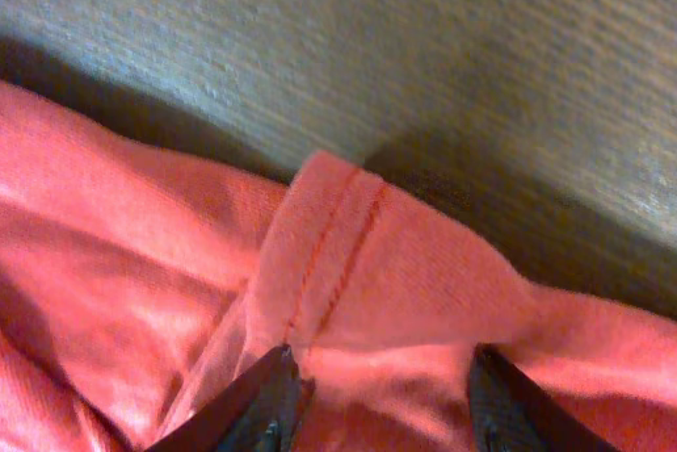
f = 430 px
<question>Vertical offset of the fabric at 156,266 w.r.t. gripper axis, end-effector frame.
[1] 2.1cm down
[2] 2.1cm up</question>
<answer>[2] 2.1cm up</answer>
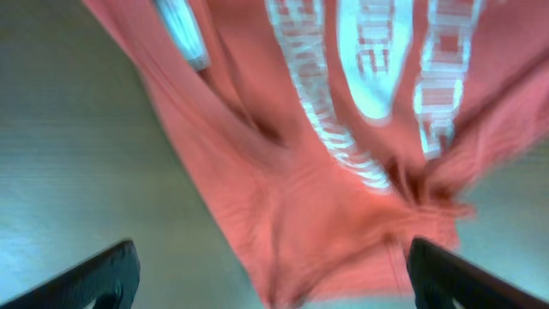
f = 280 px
<question>Vertical offset of the small white care label at 193,41 w.r.t. gripper axis, end-effector frame.
[1] 6.0cm down
[2] 6.0cm up</question>
<answer>[2] 6.0cm up</answer>
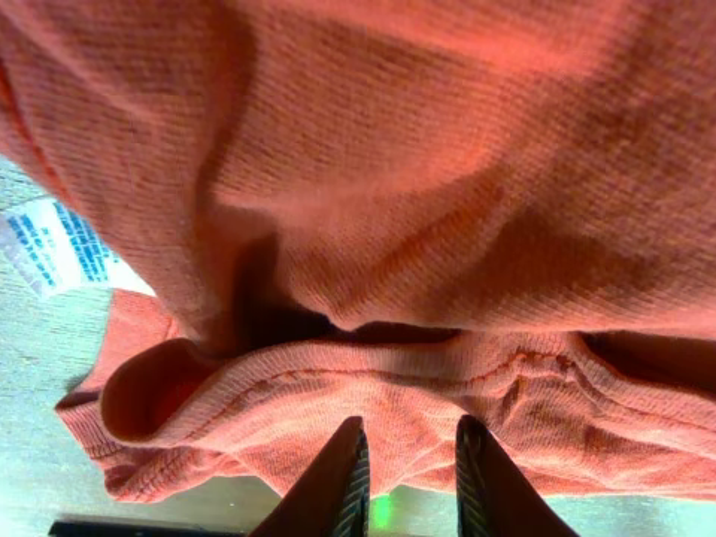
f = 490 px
<question>Vertical offset of the small white care label at 51,245 w.r.t. gripper axis, end-effector frame.
[1] 3.2cm down
[2] 3.2cm up</question>
<answer>[2] 3.2cm up</answer>
